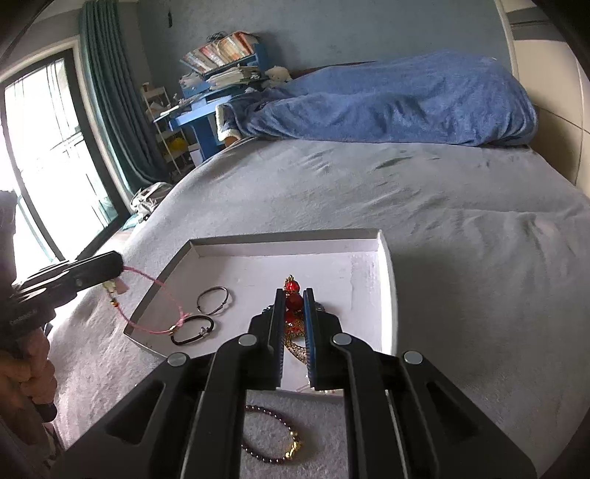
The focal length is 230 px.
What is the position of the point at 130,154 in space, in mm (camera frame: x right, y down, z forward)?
(-1341, -728, 1436)

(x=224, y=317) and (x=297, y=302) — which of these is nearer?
(x=297, y=302)

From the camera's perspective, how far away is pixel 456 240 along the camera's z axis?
0.256 m

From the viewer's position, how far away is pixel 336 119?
769 millimetres

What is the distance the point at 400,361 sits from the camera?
63 mm

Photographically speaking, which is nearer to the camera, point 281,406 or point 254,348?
point 254,348

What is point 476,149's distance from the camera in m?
0.506

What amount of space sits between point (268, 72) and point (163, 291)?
1.594 meters

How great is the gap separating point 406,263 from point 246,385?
0.244 meters

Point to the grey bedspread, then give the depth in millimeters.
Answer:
(460, 258), 229 millimeters

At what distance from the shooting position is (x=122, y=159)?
4.603ft

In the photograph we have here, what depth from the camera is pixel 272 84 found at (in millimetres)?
1300

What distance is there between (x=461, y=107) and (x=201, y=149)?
1830 mm

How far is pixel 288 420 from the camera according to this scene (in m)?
0.143

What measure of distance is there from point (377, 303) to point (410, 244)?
11.0 cm

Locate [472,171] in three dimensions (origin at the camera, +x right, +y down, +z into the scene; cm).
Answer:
(43.4, -16.9, 39.5)

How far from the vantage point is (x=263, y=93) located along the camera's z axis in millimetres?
1040

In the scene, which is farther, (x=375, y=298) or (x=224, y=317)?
(x=224, y=317)
